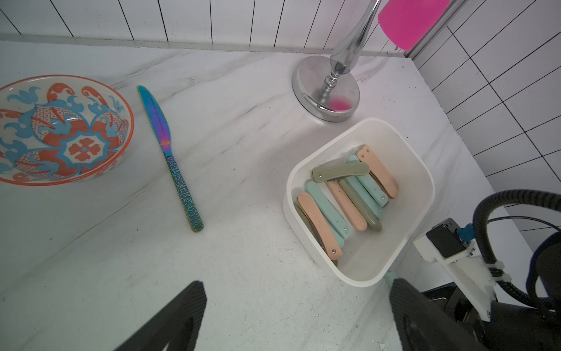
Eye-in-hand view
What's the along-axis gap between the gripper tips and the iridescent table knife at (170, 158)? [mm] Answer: 183
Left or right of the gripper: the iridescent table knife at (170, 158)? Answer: left
